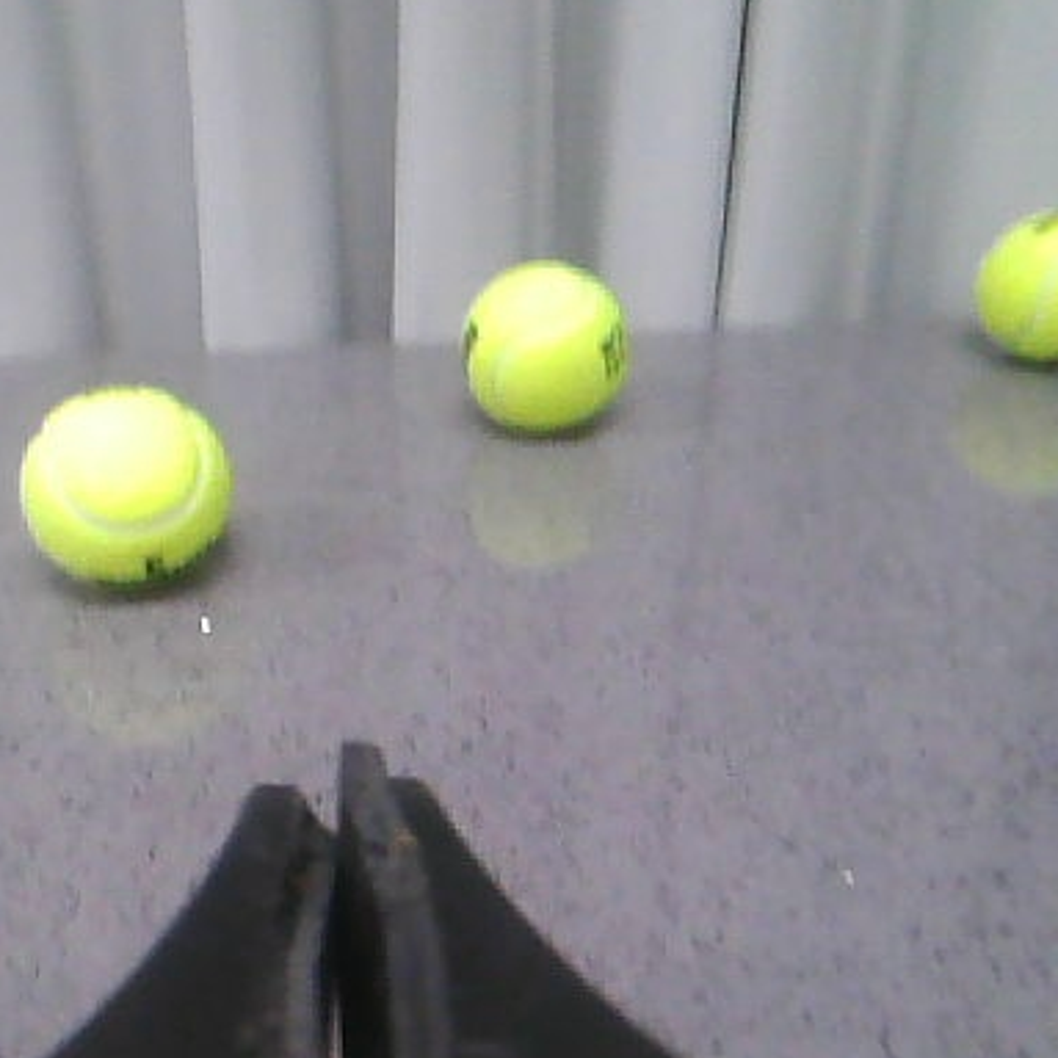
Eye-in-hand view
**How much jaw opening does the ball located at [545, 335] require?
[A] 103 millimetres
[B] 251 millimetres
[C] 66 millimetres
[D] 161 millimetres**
C

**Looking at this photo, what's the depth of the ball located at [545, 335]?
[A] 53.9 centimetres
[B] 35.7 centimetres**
A

